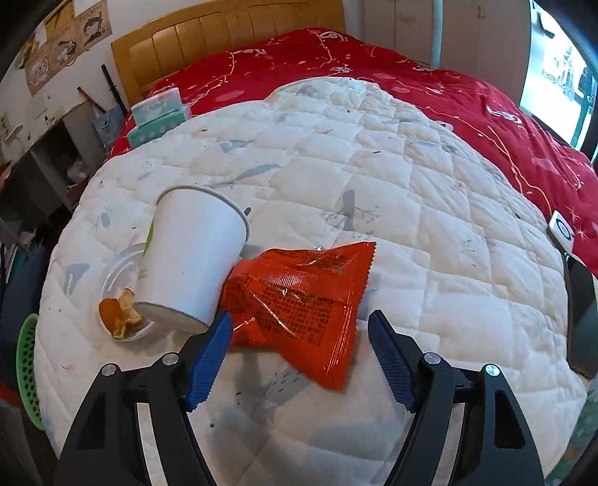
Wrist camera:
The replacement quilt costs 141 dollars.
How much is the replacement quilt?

The replacement quilt costs 141 dollars.

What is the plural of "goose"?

Geese

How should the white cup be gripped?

Grip it gently around its sides, since paper can crush easily.

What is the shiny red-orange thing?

It is a sealed plastic packet with dark printing on it.

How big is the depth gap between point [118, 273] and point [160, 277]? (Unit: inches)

About 3 in.

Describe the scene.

A gripper reaches over a white quilted surface holding a white paper cup, a shiny red-orange packet and a clear dish with peel-like scraps. Behind it is a bed with a red patterned cover and a yellowish headboard. A cluttered desk stands on the left and pale cabinets are at the back.

